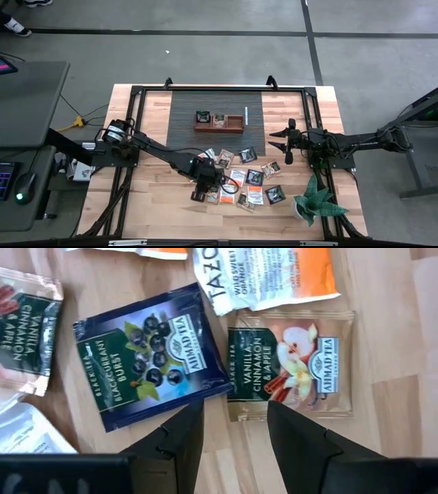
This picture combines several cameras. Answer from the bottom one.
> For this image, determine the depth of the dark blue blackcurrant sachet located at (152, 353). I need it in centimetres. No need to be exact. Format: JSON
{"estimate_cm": 13}
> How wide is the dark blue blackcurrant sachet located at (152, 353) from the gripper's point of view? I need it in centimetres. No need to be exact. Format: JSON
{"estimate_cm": 7}
